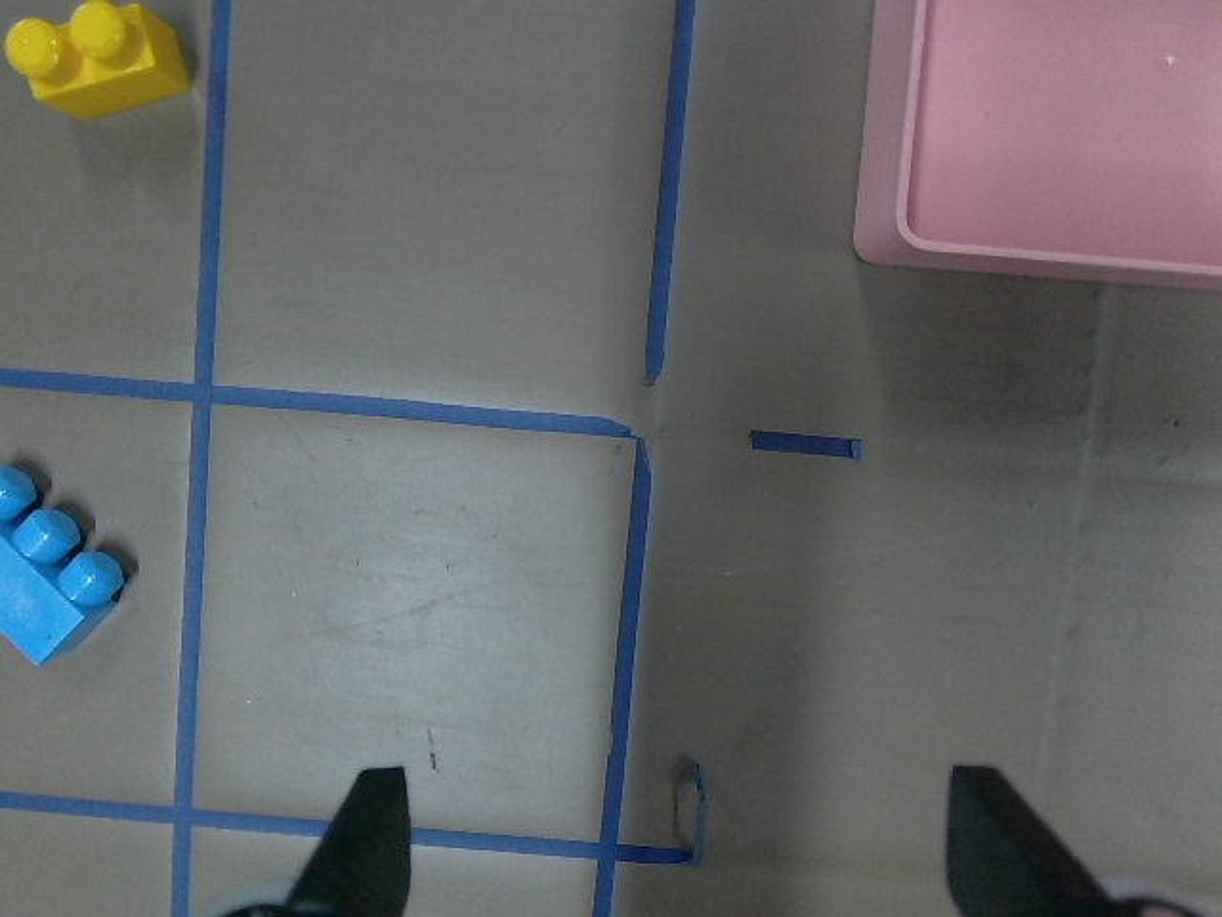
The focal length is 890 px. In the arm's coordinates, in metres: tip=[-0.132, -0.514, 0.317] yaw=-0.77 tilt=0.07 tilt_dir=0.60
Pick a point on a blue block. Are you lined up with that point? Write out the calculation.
Blue block: at (48, 574)
Going straight down, the gripper lands at: (635, 540)
Offset right in the picture: about -0.308 m
Offset up in the picture: about -0.009 m
Picture right, in the arm's axes = (cos(yaw), sin(yaw)) = (cos(-0.77), sin(-0.77)) = (0.718, -0.696)
Picture up, in the arm's axes = (-sin(yaw), cos(yaw)) = (0.696, 0.718)
Move = offset right * picture right + offset up * picture up = -0.308 * (0.718, -0.696) + (-0.009) * (0.696, 0.718) = (-0.227, 0.208) m
New position = tip + move = (-0.132, -0.514) + (-0.227, 0.208) = (-0.359, -0.306) m
Distance to move = sqrt((-0.227)^2 + 0.208^2) = 0.308 m
Lined up (within 0.02 m)? 0.308 >= 0.02, so no
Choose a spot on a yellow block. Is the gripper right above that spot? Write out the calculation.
Yellow block: at (98, 60)
Going straight down, the gripper lands at: (635, 540)
Offset right in the picture: about -0.250 m
Offset up in the picture: about 0.239 m
Picture right, in the arm's axes = (cos(yaw), sin(yaw)) = (cos(-0.77), sin(-0.77)) = (0.718, -0.696)
Picture up, in the arm's axes = (-sin(yaw), cos(yaw)) = (0.696, 0.718)
Move = offset right * picture right + offset up * picture up = -0.250 * (0.718, -0.696) + 0.239 * (0.696, 0.718) = (-0.013, 0.346) m
New position = tip + move = (-0.132, -0.514) + (-0.013, 0.346) = (-0.145, -0.168) m
Distance to move = sqrt((-0.013)^2 + 0.346^2) = 0.346 m
Lined up (within 0.02 m)? 0.346 >= 0.02, so no
